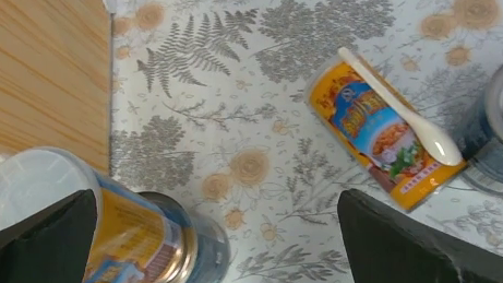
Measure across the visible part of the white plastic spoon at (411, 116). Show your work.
Actual span ≈ 13.6 cm
Edges: (343, 48), (458, 164)
Span in pixels = √((458 − 343)² + (164 − 48)²) = 163 px
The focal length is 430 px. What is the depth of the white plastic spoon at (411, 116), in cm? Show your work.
Distance = focal length × actual span / span in pixels = 430 × 13.6 / 163 = 35.9 cm
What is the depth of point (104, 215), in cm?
20.4
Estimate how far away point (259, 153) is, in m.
0.44
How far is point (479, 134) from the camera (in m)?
0.32
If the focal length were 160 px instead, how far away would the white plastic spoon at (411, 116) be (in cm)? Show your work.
Distance = focal length × actual span / span in pixels = 160 × 13.6 / 163 = 13.3 cm
